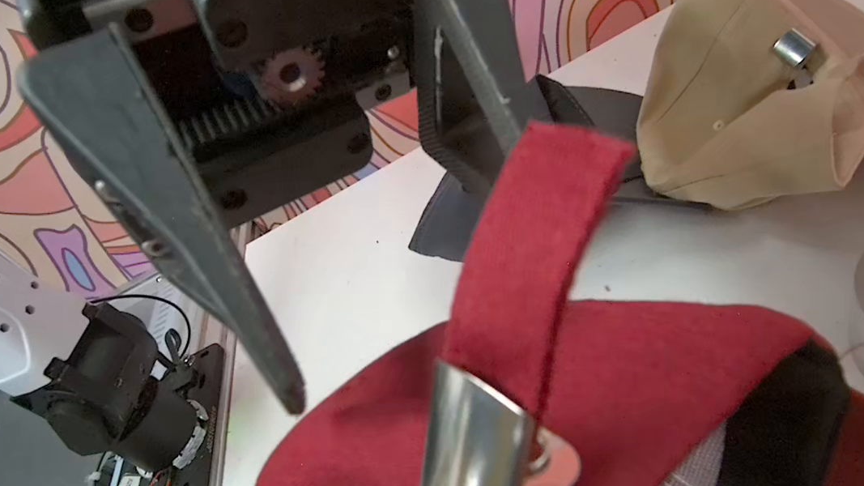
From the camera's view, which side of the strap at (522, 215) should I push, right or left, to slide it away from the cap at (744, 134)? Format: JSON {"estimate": "right"}
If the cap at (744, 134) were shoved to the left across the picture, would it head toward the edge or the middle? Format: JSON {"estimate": "the middle"}
